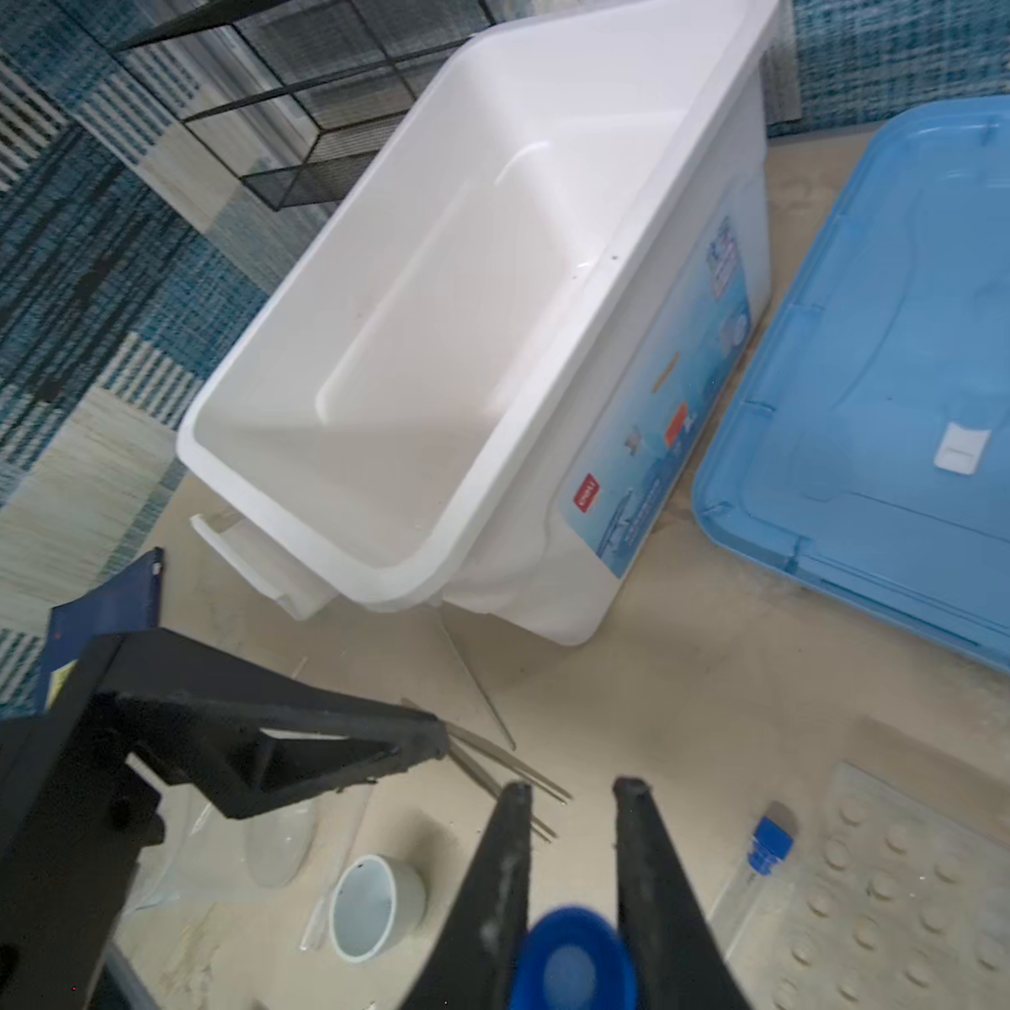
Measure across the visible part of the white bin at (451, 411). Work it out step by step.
Physical size ≈ 25.9 cm
Opposite edges: (342, 206), (713, 401)
Size in pixels = sqrt((713 - 342)^2 + (401 - 206)^2) = 419 px
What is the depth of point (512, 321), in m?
0.457
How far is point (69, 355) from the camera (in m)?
0.617
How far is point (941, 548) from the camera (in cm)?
28.2
